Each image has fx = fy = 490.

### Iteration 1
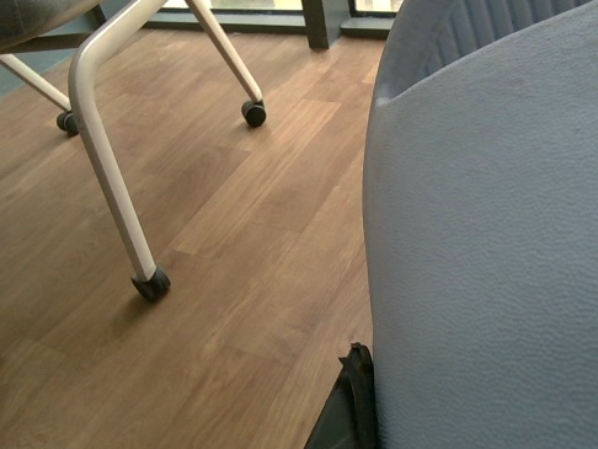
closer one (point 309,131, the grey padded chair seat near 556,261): the grey padded chair seat near 556,261
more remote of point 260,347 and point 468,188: point 260,347
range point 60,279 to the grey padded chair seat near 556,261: 94.3 cm

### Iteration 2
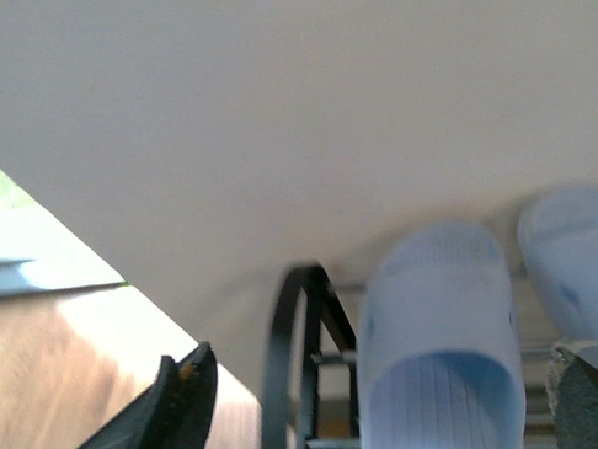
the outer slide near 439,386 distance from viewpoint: 26.6 cm
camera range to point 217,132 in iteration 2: 29.1 cm
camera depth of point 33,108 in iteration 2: 29.1 cm
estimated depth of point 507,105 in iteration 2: 25.8 cm
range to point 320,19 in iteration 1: 138.0 cm
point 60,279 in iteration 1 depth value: 88.3 cm
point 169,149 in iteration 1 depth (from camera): 115.4 cm
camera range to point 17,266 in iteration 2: 98.1 cm
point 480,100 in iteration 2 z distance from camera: 25.7 cm
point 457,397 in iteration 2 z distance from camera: 25.9 cm
